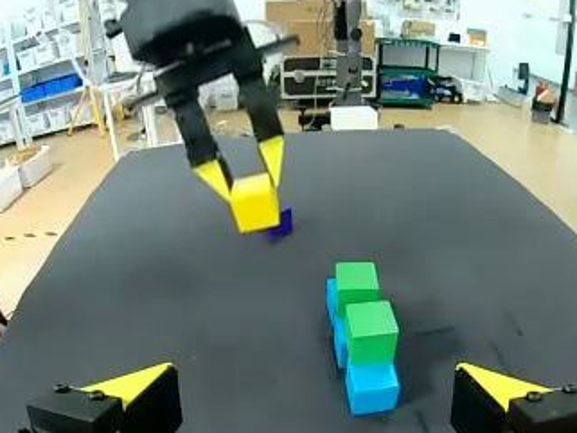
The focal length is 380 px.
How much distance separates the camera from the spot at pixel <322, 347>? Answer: Depth: 28.5 centimeters.
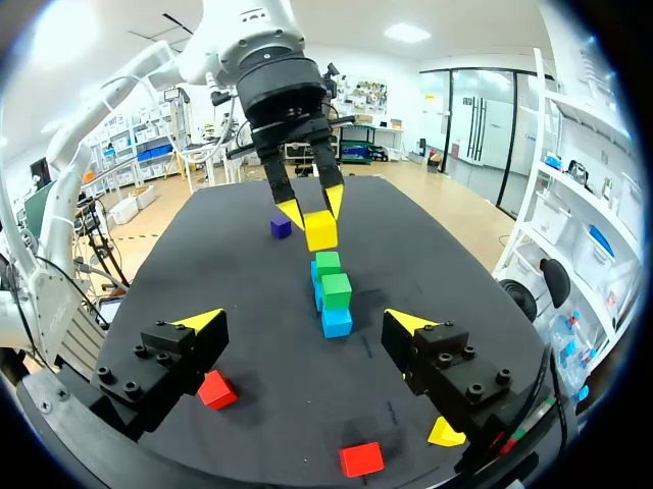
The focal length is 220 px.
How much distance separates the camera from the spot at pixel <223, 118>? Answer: Depth: 178.6 centimeters.
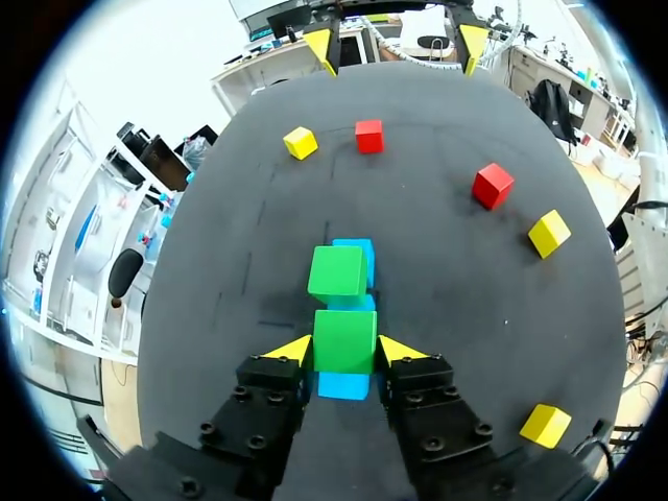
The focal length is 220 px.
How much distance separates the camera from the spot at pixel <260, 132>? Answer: Depth: 34.3 centimeters.
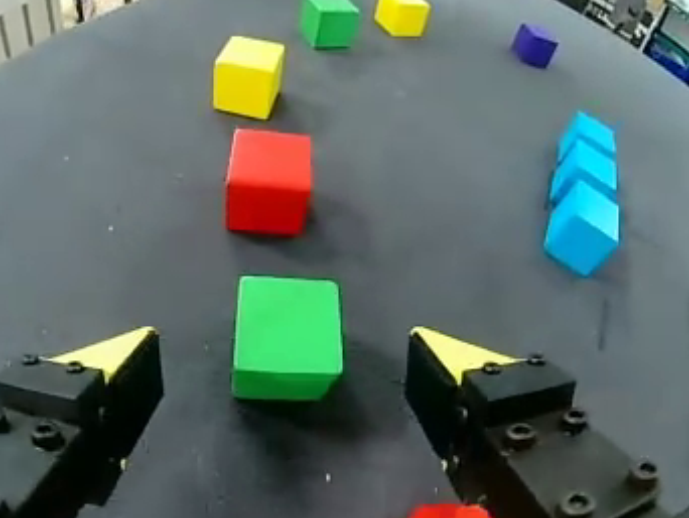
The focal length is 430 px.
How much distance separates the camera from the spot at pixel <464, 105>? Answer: Depth: 26.5 centimeters.
